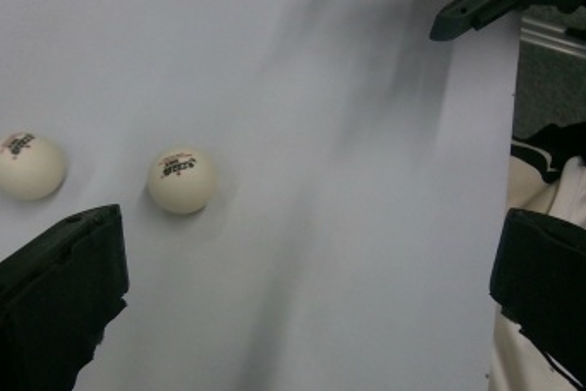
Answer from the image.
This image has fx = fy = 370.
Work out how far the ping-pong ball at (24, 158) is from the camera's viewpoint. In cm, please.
20.5 cm
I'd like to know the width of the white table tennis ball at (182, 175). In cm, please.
3.7 cm
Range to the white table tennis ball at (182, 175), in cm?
20.4 cm
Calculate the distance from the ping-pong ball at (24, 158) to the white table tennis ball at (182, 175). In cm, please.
8.9 cm
